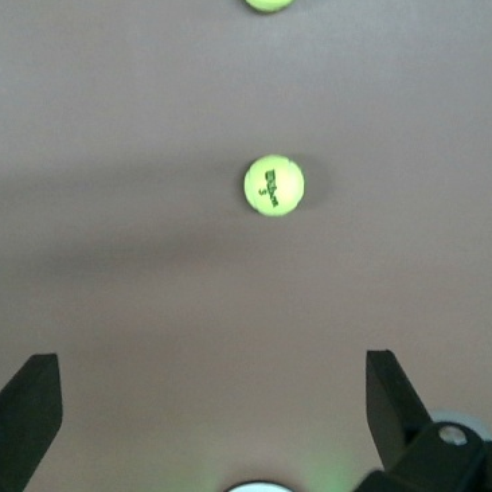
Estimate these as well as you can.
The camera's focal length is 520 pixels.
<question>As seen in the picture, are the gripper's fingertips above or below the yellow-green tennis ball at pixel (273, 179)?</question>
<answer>below</answer>
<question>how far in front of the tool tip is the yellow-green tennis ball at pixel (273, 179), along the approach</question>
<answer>41.7 centimetres</answer>
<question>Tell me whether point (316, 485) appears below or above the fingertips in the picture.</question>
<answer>below</answer>
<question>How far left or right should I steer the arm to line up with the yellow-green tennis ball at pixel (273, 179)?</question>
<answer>right by 4.3 centimetres</answer>
